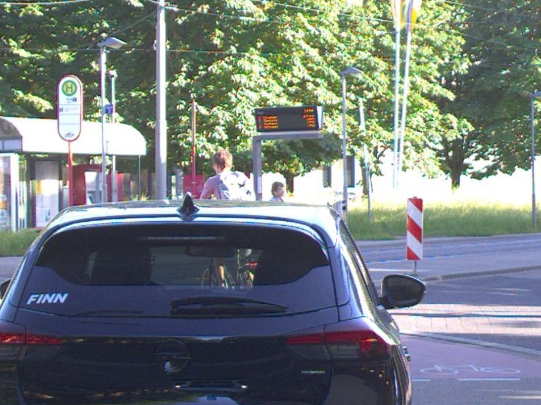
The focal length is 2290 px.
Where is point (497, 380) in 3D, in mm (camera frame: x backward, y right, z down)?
(-17670, 1761, 1373)

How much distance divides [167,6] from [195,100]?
2961mm

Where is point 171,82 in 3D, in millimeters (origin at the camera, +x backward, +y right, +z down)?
(-67571, -2914, -3530)

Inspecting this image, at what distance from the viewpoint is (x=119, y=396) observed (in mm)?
7975

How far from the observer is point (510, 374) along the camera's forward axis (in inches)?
721

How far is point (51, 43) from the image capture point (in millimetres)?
79921

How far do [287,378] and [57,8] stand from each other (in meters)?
67.0

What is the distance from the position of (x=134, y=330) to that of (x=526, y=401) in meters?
8.56

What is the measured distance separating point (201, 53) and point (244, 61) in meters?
1.32

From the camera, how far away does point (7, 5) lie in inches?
2693

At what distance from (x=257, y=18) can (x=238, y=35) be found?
995 millimetres

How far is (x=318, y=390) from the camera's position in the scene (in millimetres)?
7911

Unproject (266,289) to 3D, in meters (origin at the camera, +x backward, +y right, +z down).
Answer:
(-8.22, -0.01, 0.31)

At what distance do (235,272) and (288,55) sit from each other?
66.9 m

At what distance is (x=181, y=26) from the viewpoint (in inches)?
2281

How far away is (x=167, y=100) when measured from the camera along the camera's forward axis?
68237mm

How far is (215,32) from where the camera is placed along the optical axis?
223 ft

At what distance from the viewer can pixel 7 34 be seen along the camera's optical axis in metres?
67.4
